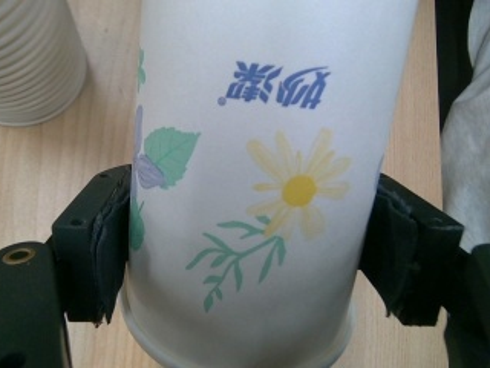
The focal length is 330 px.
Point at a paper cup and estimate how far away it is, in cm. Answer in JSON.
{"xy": [270, 75], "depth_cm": 5.7}
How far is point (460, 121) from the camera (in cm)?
22.0
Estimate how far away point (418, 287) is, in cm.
7.0
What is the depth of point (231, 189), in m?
0.065
